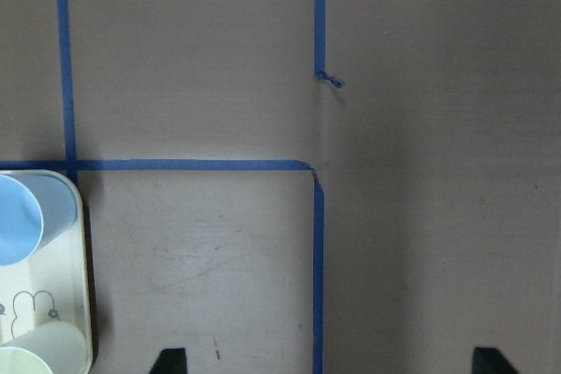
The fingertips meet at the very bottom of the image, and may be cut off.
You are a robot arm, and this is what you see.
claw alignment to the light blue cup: Left by 28.3 cm, up by 0.4 cm.
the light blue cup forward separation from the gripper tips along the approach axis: 29.2 cm.
